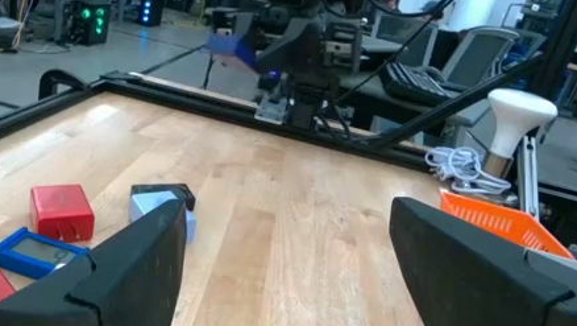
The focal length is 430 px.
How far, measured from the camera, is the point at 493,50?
1749mm

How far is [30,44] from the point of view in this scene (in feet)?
12.655

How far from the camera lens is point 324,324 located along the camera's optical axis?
358mm

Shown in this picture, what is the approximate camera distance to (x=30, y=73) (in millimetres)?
3174

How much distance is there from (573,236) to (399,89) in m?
0.432

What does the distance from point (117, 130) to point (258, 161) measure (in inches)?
8.38

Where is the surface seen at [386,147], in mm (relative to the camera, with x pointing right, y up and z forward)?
(173, 29, 782)

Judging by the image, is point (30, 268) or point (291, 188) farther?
point (291, 188)

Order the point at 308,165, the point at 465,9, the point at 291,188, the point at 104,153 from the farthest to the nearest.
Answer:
the point at 465,9, the point at 308,165, the point at 291,188, the point at 104,153

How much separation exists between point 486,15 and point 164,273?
4.718m

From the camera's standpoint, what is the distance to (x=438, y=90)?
103.3 cm

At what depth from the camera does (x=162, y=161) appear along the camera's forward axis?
21.56 inches

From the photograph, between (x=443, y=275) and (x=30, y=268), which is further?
(x=30, y=268)

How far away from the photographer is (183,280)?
14.10 inches

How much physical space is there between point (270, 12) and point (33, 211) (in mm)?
314

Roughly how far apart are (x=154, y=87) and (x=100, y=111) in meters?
0.155

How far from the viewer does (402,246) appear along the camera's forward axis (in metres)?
0.104

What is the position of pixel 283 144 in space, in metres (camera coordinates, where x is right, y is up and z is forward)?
(-0.009, 0.032, 0.723)

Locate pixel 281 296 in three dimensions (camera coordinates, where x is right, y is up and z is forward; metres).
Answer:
(-0.007, -0.114, 0.373)

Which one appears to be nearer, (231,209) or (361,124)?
(231,209)

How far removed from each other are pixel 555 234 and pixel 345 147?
39.7 cm

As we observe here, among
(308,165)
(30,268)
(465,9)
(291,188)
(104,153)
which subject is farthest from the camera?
(465,9)

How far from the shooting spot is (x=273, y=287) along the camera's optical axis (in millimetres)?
382
